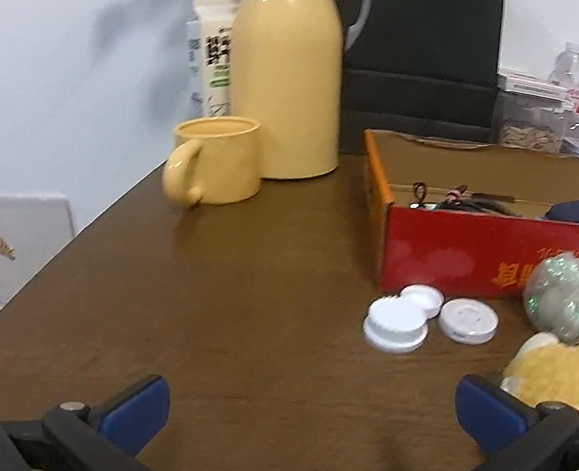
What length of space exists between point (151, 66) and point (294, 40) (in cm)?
40.2

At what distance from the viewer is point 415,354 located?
0.266 m

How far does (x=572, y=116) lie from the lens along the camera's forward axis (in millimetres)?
630

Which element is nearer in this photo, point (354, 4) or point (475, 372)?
point (475, 372)

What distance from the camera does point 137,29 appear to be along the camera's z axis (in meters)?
0.740

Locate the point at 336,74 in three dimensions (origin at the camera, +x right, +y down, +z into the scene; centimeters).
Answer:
(5.5, -19.7, 52.4)

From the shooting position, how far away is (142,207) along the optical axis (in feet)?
1.545

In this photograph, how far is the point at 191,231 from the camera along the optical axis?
422 mm

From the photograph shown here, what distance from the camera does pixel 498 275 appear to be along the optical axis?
12.06 inches

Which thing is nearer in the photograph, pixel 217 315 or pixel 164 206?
pixel 217 315

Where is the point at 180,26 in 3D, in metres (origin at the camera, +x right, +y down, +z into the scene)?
(-0.196, -0.372, 0.729)

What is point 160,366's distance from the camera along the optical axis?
0.843 ft

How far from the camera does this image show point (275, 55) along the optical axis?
0.482 meters

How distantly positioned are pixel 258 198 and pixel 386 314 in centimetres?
24.8

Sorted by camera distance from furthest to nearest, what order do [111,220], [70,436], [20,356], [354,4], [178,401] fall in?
[354,4] > [111,220] > [20,356] > [178,401] > [70,436]

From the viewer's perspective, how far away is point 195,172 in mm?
460

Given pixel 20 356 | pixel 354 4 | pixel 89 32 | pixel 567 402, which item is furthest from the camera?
pixel 89 32

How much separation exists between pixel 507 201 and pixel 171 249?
1.272ft

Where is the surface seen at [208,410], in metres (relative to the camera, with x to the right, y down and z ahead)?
(-0.044, 0.093, 0.226)

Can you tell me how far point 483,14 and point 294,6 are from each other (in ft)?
0.928

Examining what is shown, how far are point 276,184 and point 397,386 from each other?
33.2 cm

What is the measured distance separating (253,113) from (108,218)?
7.96 inches

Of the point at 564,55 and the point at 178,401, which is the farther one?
the point at 564,55
